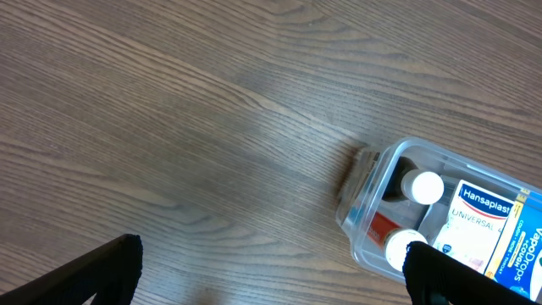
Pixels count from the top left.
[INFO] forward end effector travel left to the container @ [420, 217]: 22.0 centimeters
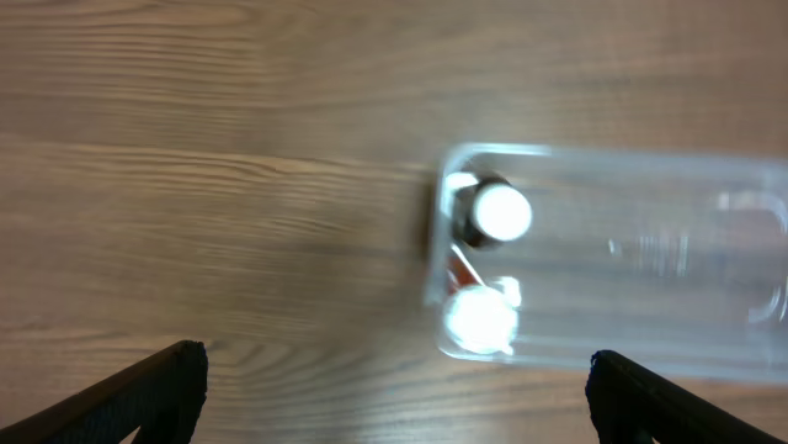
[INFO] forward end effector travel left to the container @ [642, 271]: 21.4 centimeters
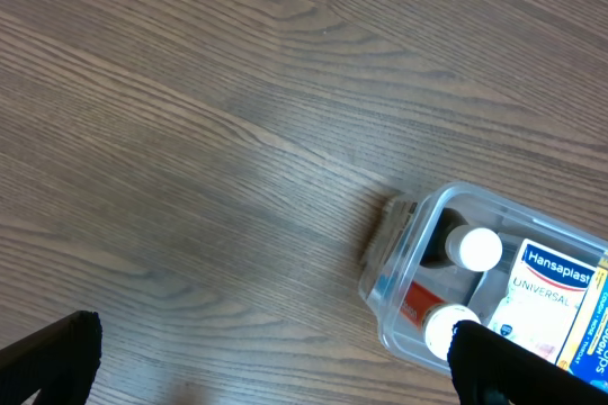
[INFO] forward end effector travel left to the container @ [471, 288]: 22.0 centimeters
